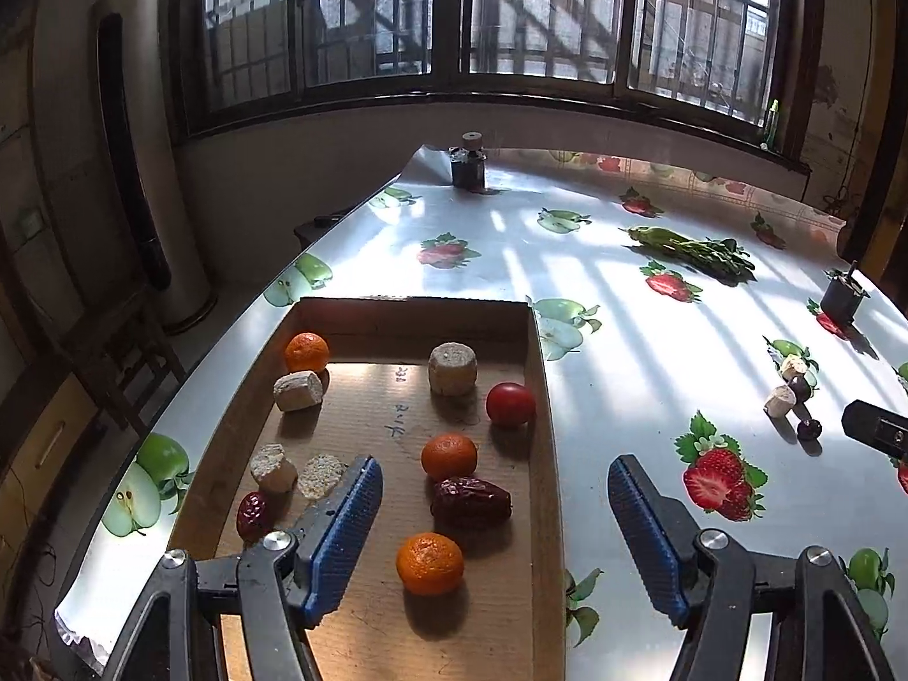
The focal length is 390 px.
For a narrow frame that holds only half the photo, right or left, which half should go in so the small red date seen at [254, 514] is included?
left

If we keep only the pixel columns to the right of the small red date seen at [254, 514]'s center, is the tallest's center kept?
yes

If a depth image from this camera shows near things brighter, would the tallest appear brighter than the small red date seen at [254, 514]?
no

